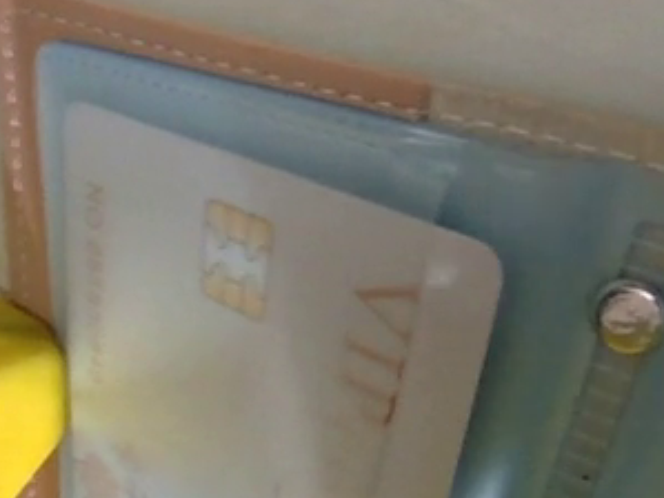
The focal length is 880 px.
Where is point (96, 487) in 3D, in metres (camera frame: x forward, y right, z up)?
(0.122, -0.034, -0.035)

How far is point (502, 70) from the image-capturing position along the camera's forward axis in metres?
0.08

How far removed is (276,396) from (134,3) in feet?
0.15

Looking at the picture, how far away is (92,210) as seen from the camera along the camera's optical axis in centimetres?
10.6

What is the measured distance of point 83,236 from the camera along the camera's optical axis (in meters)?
0.11

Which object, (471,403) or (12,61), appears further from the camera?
(12,61)

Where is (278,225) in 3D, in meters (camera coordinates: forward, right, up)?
(0.092, -0.006, 0.002)

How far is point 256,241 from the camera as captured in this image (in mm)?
94

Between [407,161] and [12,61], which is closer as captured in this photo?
[407,161]

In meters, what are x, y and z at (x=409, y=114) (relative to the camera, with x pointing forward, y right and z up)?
(0.085, 0.007, 0.013)

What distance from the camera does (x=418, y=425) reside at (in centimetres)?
9.0

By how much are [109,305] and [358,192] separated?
0.04 metres

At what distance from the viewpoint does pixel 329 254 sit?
0.295ft

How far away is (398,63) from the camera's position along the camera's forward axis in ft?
0.28

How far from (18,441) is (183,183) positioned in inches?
1.67

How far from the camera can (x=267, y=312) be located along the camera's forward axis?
9.6 centimetres

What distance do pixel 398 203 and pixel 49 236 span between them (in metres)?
0.05

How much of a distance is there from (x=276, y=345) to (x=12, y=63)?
0.05 metres

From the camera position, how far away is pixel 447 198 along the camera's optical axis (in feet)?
0.27

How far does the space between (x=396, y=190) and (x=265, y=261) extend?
18 millimetres

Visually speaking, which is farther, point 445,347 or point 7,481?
point 7,481
